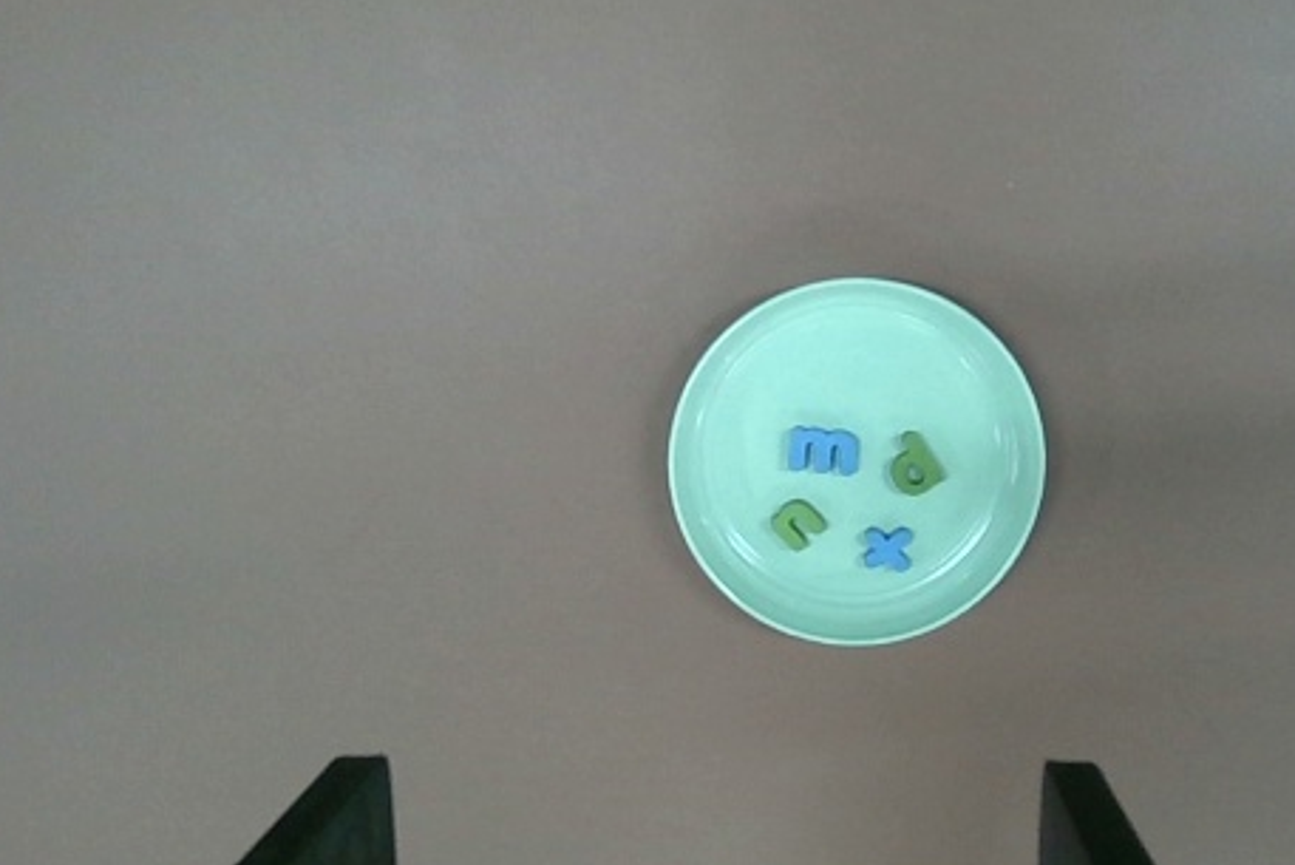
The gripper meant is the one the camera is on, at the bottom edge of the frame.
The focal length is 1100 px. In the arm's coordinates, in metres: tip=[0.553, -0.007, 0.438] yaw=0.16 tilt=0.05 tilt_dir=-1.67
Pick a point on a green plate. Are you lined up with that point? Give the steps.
Green plate: at (854, 438)
Where the gripper would land: (777, 413)
Gap right in the image ~ 0.041 m
Gap up in the image ~ -0.015 m
Image right, in the arm's axes = (cos(yaw), sin(yaw)) = (cos(0.16), sin(0.16)) = (0.987, 0.159)
Image up, in the arm's axes = (-sin(yaw), cos(yaw)) = (-0.159, 0.987)
Move = gap right * image right + gap up * image up = 0.041 * (0.987, 0.159) + (-0.015) * (-0.159, 0.987) = (0.043, -0.008) m
Target = tip + move = (0.553, -0.007) + (0.043, -0.008) = (0.596, -0.015) m
Distance to move = sqrt(0.043**2 + (-0.008)**2) = 0.044 m
Lined up (within 0.02 m)? 0.044 >= 0.02, so no
